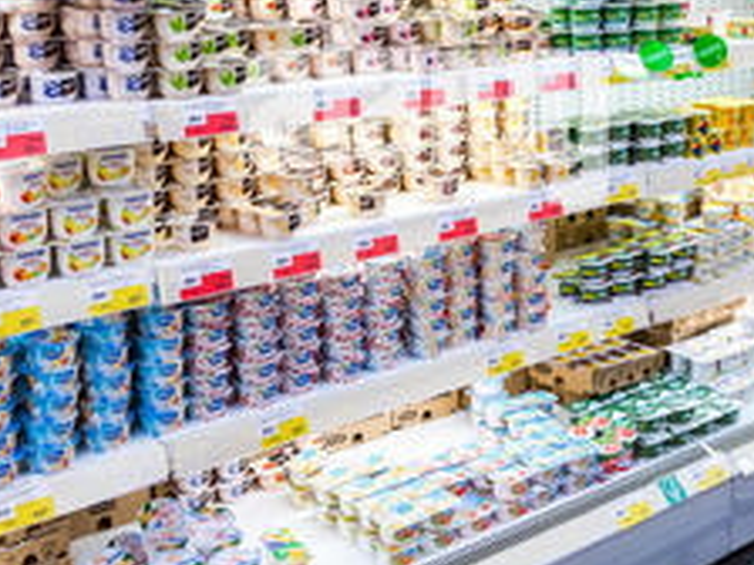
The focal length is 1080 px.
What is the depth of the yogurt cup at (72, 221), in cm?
215.8
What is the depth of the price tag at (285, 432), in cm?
242.6
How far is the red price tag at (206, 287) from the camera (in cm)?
227.3
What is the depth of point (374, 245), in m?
2.514
